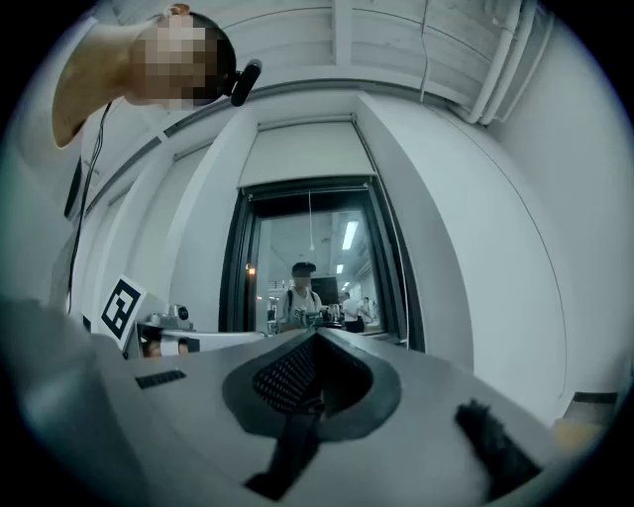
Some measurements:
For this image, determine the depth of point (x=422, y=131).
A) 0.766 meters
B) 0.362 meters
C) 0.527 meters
C
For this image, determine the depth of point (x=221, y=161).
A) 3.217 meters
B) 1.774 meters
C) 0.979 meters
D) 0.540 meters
D
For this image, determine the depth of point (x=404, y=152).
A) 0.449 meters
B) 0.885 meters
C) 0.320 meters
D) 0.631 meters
A
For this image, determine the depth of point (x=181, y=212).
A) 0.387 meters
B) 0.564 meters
A
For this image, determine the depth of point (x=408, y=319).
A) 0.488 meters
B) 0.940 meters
A
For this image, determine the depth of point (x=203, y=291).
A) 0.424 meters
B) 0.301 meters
A
